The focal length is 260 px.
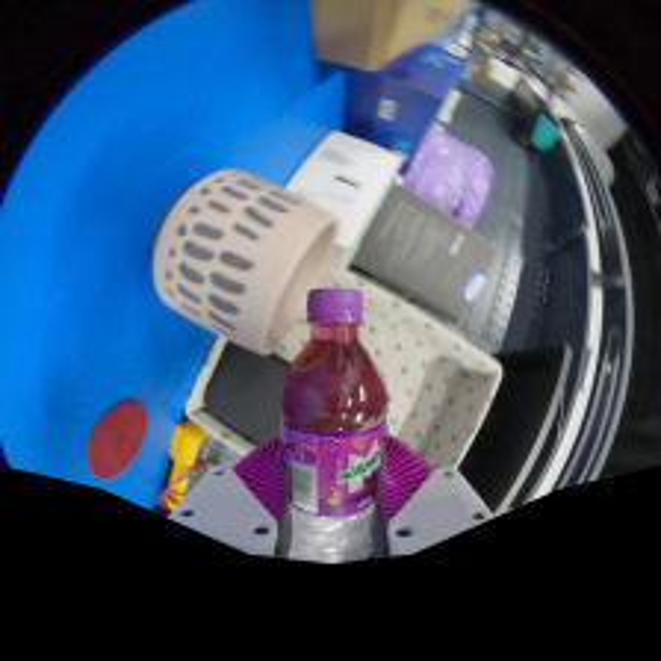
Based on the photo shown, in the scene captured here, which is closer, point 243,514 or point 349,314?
point 243,514

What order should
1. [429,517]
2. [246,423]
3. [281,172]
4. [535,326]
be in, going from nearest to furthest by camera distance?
[429,517], [281,172], [246,423], [535,326]

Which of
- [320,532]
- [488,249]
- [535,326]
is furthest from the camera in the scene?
[535,326]

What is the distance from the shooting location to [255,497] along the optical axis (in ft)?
0.265

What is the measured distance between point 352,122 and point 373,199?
0.127 metres

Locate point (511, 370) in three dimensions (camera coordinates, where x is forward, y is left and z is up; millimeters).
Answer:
(397, -342, -77)

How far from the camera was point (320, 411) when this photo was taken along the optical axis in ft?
0.334

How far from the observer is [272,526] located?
64 mm

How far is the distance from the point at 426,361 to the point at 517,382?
0.193m

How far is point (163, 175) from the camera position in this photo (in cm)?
9.3

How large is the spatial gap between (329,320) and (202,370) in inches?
8.89

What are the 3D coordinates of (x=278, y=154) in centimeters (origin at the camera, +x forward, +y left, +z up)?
(18.6, 4.6, 15.4)

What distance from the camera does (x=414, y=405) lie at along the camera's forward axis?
35.8 cm

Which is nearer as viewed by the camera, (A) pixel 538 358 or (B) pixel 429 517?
(B) pixel 429 517

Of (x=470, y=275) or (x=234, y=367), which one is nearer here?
(x=234, y=367)

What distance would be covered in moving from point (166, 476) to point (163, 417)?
15.2cm

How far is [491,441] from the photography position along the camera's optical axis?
13.71 inches

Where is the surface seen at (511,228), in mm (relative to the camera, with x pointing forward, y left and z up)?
(617, -570, 319)

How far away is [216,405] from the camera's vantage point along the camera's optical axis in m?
0.272

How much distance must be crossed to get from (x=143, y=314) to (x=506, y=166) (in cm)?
113.3

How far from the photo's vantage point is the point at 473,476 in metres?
0.334

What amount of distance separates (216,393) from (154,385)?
96mm

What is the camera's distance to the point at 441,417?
35.6 centimetres
